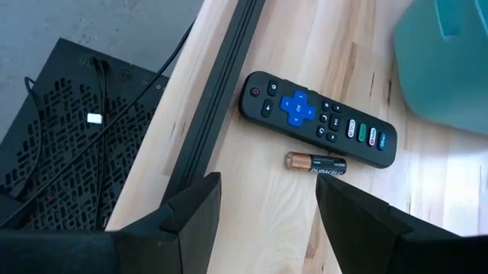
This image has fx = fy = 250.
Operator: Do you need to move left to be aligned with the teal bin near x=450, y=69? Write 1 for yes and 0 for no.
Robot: 0
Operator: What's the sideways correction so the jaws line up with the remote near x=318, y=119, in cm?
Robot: 4.5 centimetres to the right
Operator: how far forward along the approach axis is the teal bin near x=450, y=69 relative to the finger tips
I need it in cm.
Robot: 8.7 centimetres
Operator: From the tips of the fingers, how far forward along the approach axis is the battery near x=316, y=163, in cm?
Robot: 7.5 centimetres
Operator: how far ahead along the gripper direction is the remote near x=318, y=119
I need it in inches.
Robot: 3.4 inches
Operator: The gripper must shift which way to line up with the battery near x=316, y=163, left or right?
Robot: Right
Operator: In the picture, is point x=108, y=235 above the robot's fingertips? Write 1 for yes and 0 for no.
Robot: 0
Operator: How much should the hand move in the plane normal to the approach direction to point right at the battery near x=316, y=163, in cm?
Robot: 4.3 centimetres to the right / 2.6 centimetres down
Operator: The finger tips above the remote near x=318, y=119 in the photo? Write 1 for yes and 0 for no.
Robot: 0
